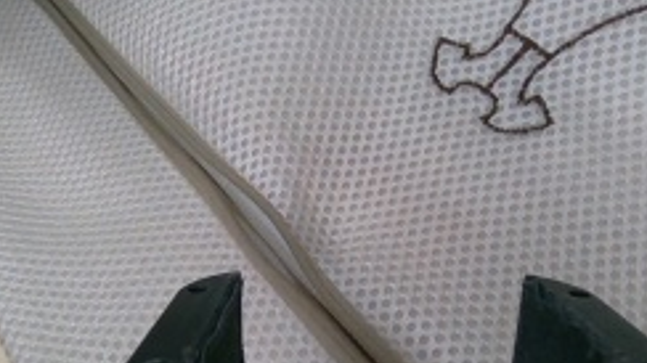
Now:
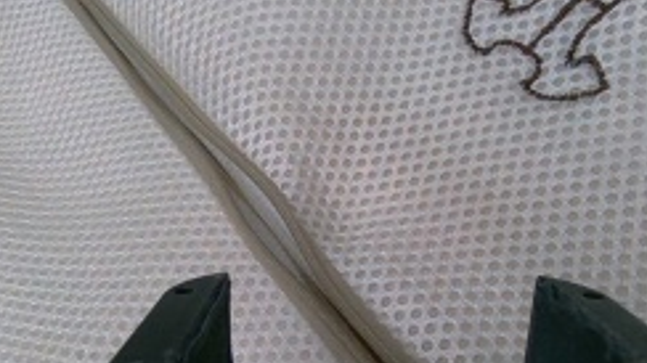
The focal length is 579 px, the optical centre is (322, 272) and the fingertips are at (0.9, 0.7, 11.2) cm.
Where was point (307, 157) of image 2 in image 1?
[299, 181]
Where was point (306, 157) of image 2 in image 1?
[298, 181]
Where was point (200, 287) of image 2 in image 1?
[213, 286]
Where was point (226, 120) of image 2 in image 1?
[225, 148]
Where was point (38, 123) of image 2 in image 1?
[43, 147]
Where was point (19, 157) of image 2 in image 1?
[26, 178]
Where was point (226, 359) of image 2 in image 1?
[239, 357]
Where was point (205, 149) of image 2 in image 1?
[205, 173]
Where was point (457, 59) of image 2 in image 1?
[426, 97]
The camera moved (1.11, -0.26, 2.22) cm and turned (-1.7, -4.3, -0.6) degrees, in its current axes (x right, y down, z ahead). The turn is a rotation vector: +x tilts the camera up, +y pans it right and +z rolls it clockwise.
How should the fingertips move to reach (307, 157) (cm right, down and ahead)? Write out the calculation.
Same point in image 1: (299, 181)
Lens distortion: small
With the camera's turn undone = (299, 181) rotated by (1.7, 4.3, 0.6) degrees = (344, 163)
Parallax in x = 344 − 307 = 37 px
Pixels from centre = 344 − 322 = 22 px
Depth = (focal length × move right − pixels from centre × move ahead) / parallax = (579 × 1.11 − 22 × 2.22) / 37 = (642.69 − 48.84) / 37 = 593.85 / 37 = 16.1 cm
Right of the camera = (x − centre x) × depth / focal length = (307 − 322) × 16.1 / 579 = -0.4 cm
Down from the camera = (y − centre y) × depth / focal length = (157 − 272) × 16.1 / 579 = -3.2 cm
Offset = (right, down, depth) − fingertips = (-0.4, -3.2, 16.1) − (0.9, 0.7, 11.2) = (-1.3, -3.9, 4.9) cm
Is that point where the fingertips would close? no
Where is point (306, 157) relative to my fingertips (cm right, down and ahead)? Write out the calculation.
Same point in image 1: (298, 181)
Lens distortion: small
With the camera's turn undone = (298, 181) rotated by (1.7, 4.3, 0.6) degrees = (343, 163)
Parallax in x = 343 − 306 = 37 px
Pixels from centre = 343 − 322 = 21 px
Depth = (focal length × move right − pixels from centre × move ahead) / parallax = (579 × 1.11 − 21 × 2.22) / 37 = (642.69 − 46.62) / 37 = 596.07 / 37 = 16.1 cm
Right of the camera = (x − centre x) × depth / focal length = (306 − 322) × 16.1 / 579 = -0.4 cm
Down from the camera = (y − centre y) × depth / focal length = (157 − 272) × 16.1 / 579 = -3.2 cm
Offset = (right, down, depth) − fingertips = (-0.4, -3.2, 16.1) − (0.9, 0.7, 11.2) = (-1.3, -3.9, 4.9) cm
Is that point where the fingertips would close? no
